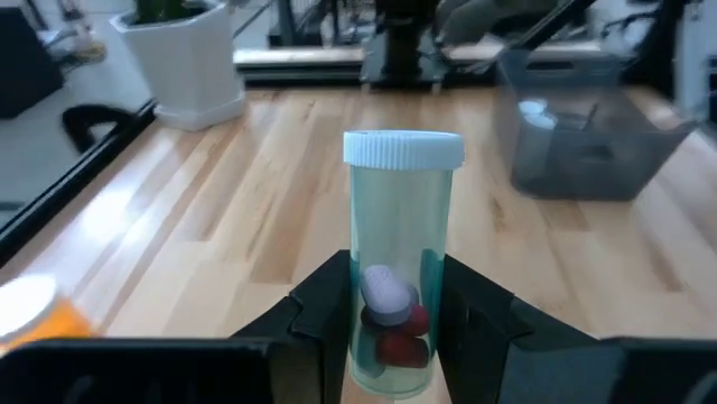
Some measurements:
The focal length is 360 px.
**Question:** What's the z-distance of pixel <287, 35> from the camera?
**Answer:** 63.5 inches.

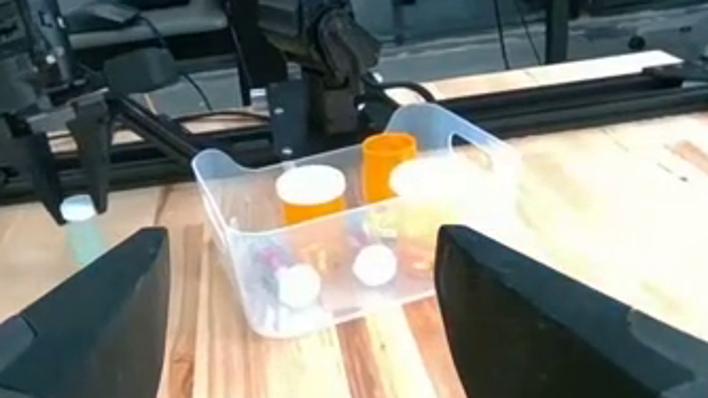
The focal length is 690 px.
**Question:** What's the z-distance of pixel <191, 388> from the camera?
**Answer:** 15.5 inches.

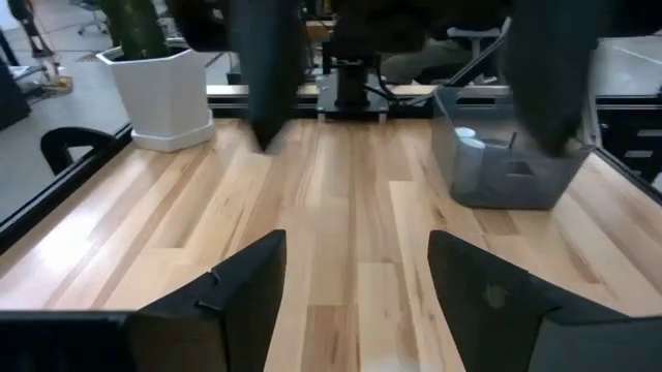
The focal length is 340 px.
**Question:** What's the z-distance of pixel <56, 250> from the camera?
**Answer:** 13.7 inches.

